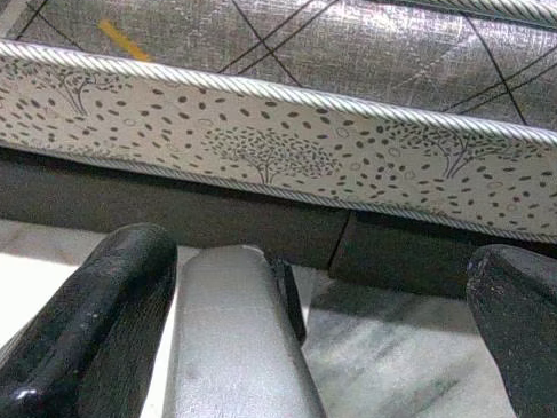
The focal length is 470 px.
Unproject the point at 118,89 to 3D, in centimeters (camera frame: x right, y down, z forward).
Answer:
(-11.1, -8.2, 32.9)

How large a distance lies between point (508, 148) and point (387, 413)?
0.385m

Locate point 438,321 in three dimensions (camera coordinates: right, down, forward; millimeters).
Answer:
(210, 148, 599)

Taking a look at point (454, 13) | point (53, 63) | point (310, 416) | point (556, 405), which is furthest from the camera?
point (53, 63)

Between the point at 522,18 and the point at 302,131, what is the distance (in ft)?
0.483

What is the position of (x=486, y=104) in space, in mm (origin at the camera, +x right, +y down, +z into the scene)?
(125, -63, 279)

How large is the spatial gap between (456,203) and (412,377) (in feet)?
0.960

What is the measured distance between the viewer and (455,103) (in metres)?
0.282

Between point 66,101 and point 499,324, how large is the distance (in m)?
0.348

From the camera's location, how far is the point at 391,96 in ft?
0.939

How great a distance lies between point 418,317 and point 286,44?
1.446 feet

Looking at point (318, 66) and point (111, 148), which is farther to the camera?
point (111, 148)

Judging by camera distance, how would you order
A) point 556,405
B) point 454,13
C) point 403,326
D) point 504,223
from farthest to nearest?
point 403,326
point 504,223
point 454,13
point 556,405

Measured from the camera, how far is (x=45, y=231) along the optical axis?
25.01 inches

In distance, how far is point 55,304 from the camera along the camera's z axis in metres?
0.067

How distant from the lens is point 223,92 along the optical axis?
12.16 inches

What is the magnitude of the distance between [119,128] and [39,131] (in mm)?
81

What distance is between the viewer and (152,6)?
27.7 centimetres

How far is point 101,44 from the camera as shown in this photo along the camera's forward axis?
11.83 inches

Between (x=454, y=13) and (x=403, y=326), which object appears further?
(x=403, y=326)

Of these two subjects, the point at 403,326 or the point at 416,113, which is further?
the point at 403,326

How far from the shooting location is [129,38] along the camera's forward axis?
29.4cm

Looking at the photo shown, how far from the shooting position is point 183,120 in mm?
347
